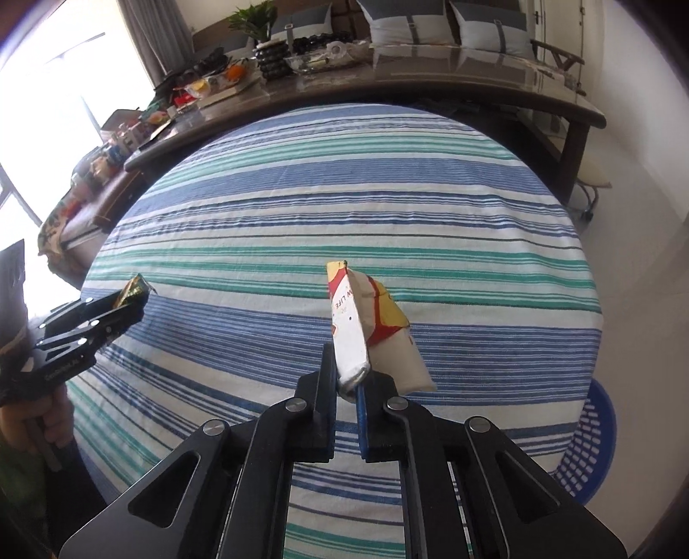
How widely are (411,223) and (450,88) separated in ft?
1.232

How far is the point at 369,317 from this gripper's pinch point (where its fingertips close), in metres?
0.026

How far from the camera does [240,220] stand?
0.854 ft

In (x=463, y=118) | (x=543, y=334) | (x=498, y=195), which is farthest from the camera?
(x=463, y=118)

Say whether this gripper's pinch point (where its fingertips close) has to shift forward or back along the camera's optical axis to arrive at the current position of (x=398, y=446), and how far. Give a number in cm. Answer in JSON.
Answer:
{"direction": "back", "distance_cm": 6.6}

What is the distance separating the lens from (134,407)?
0.524 feet

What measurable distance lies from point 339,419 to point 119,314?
188 millimetres

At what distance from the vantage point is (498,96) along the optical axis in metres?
0.349

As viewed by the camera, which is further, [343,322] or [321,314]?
[321,314]

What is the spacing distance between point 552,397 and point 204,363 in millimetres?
243

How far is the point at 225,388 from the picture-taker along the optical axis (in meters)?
0.162

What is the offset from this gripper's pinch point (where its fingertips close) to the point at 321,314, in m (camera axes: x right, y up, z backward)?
(-0.015, 0.016, -0.053)

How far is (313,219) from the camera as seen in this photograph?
23.8 centimetres

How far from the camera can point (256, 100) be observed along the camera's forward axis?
18.37 inches

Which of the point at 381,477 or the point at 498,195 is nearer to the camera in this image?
the point at 381,477

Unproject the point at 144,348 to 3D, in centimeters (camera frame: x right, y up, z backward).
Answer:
(-18.4, -6.0, -19.2)

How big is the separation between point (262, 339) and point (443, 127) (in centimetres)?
35.4

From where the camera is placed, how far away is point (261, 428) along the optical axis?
0.064 meters

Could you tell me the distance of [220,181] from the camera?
325mm

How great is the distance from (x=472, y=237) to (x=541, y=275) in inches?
2.59

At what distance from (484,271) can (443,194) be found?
9.4cm

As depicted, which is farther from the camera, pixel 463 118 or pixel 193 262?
pixel 463 118

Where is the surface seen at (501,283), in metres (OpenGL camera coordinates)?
(0.115, 0.001, -0.168)

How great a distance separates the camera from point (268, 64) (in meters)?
0.558

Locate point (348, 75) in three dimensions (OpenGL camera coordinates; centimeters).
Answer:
(1.3, 46.7, -45.6)

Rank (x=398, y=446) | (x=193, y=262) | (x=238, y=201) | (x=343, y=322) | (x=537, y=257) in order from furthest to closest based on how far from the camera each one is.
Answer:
(x=238, y=201), (x=193, y=262), (x=537, y=257), (x=343, y=322), (x=398, y=446)

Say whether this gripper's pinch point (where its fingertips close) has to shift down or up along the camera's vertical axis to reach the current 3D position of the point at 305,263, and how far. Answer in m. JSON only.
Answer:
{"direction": "up", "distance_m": 0.053}
